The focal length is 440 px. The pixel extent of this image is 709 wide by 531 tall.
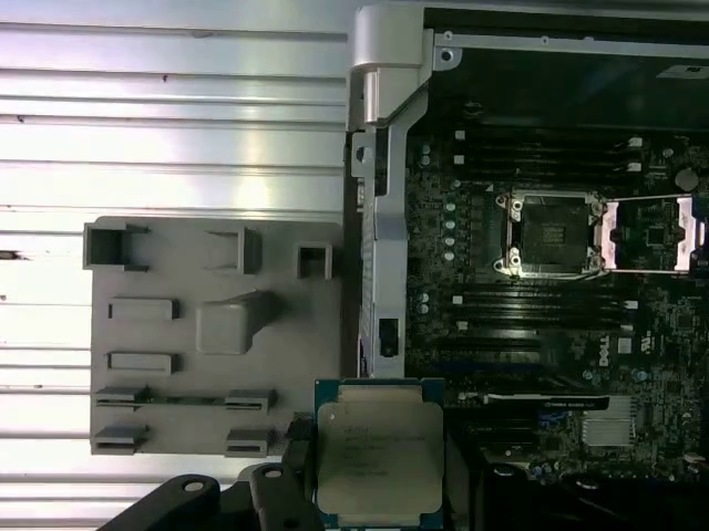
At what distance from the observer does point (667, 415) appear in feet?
1.26

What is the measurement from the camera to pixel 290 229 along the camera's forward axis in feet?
1.25

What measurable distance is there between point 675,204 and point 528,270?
0.12 meters

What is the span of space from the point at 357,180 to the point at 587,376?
0.866 feet

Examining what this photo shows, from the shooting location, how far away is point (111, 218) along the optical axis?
14.58 inches

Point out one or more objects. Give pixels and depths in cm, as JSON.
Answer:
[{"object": "cpu", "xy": [380, 454], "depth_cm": 14.3}]

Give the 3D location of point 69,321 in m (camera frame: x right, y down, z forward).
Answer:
(-0.251, 0.044, 0.382)

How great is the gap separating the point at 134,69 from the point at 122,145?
0.222 ft

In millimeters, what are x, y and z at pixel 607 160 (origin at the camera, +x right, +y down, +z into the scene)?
(219, -95, 376)

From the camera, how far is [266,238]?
381mm

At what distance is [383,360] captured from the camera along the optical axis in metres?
0.22

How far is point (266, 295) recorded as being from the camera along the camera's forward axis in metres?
0.37

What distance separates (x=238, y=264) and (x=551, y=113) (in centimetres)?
27.6

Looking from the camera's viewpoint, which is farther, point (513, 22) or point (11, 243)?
point (11, 243)

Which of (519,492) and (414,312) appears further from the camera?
(414,312)

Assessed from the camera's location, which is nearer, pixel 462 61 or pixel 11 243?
pixel 462 61

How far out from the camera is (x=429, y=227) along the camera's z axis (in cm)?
37.6

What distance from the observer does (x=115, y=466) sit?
1.271ft
